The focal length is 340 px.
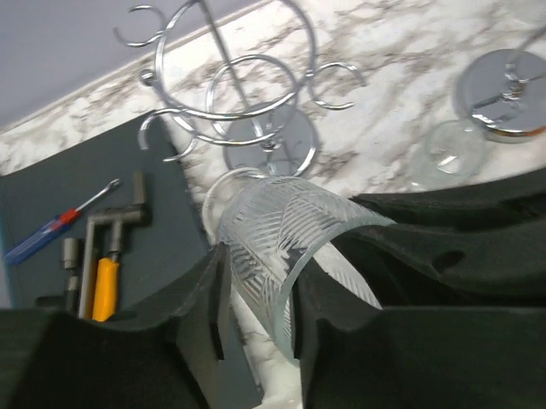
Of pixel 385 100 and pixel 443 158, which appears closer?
pixel 443 158

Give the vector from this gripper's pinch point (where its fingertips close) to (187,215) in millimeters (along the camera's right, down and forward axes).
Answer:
(-117, -10, 319)

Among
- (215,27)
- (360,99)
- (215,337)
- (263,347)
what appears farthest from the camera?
(360,99)

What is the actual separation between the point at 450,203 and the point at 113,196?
1.558ft

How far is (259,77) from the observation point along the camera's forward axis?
1.828 feet

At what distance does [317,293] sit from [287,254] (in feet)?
0.134

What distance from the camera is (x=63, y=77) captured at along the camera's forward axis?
1.879 feet

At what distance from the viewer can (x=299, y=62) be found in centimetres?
55.6

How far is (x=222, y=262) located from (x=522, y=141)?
20.97 inches

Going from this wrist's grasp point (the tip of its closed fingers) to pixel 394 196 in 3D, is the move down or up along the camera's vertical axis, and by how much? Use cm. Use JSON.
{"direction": "up", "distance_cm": 2.4}

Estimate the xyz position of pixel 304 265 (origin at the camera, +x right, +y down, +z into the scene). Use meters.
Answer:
(0.010, 0.019, 0.114)

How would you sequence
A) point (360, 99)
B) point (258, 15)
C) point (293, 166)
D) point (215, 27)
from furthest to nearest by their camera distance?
point (258, 15) → point (360, 99) → point (293, 166) → point (215, 27)

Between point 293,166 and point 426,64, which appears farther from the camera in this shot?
point 426,64

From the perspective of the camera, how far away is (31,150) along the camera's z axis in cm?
57.8

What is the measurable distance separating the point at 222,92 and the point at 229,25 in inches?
5.31

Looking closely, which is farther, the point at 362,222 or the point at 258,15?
the point at 258,15

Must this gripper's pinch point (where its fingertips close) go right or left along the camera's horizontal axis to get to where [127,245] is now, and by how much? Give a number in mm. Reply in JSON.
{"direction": "left", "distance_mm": 201}

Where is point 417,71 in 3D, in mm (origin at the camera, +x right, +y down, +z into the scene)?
(225, -219, 527)

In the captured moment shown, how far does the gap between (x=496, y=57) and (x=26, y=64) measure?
0.729 m

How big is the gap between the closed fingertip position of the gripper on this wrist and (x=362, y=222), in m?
0.046

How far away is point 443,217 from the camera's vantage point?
0.117 metres

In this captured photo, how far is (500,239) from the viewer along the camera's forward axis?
0.270 ft

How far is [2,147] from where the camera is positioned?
1.925 feet

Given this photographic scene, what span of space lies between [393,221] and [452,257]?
0.043m

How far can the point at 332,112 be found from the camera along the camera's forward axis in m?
0.527

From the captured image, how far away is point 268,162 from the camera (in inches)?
19.64

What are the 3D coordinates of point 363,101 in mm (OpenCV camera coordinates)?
(137, -169, 525)
